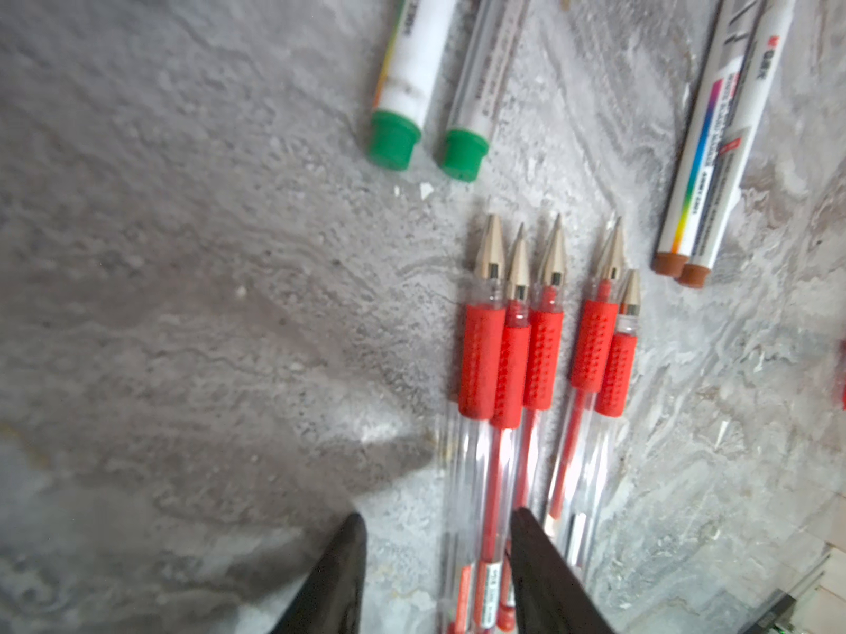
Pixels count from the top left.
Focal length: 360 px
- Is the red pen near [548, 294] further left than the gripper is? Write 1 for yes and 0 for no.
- 0
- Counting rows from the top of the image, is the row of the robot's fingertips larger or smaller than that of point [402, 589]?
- Smaller.
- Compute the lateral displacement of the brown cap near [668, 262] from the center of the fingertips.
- Right: 8.5 cm.
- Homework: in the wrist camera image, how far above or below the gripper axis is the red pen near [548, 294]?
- Up: 4.8 cm.
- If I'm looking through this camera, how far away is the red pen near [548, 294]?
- Approximately 10.4 cm.
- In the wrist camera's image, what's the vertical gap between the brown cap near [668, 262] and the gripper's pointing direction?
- Up: 4.8 cm.
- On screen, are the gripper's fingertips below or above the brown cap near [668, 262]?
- Below.
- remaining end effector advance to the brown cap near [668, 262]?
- Approximately 6.4 cm.
